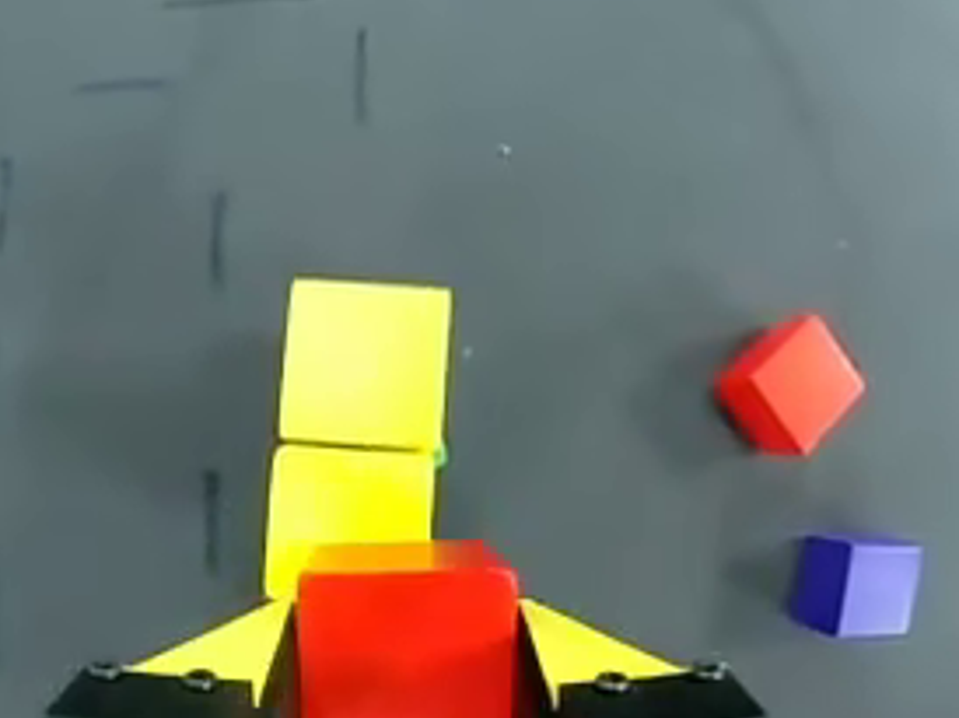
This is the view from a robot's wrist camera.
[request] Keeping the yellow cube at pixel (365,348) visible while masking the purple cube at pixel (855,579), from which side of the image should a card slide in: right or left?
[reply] right
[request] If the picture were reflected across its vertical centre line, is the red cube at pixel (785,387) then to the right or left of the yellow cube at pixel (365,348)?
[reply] left
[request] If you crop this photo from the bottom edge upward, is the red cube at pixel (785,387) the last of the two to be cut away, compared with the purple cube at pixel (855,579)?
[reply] yes
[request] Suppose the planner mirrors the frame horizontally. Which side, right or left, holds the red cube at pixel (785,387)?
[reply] left
